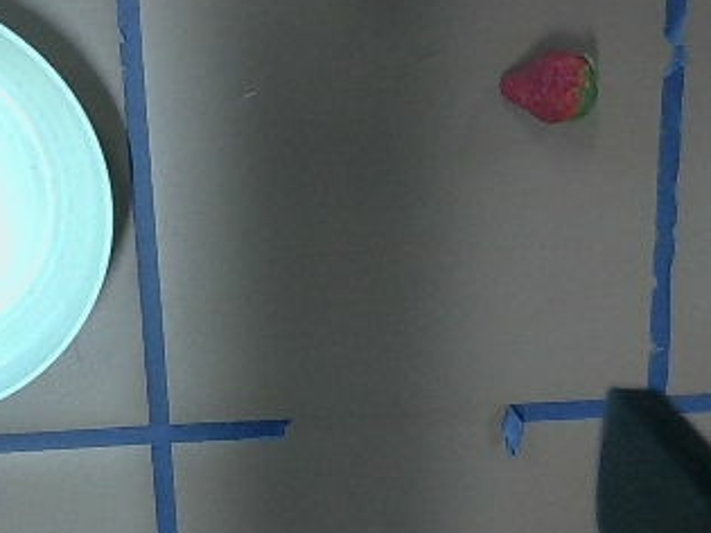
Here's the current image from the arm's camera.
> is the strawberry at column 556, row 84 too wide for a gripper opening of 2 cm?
Yes
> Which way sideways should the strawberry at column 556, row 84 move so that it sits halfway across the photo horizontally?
left
